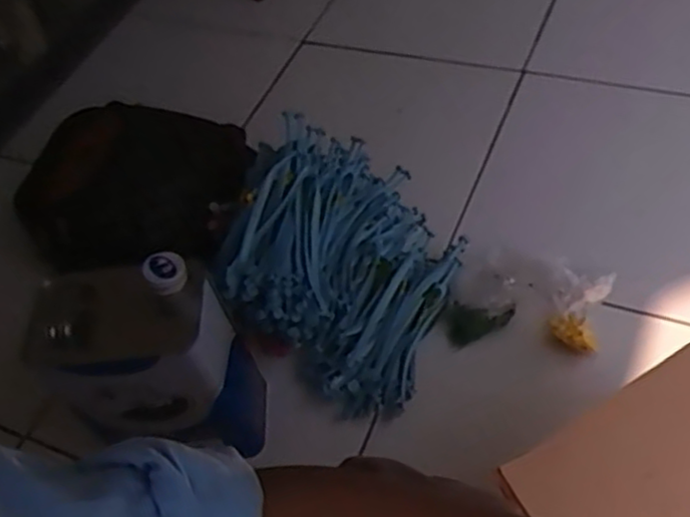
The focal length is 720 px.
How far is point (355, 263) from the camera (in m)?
0.801
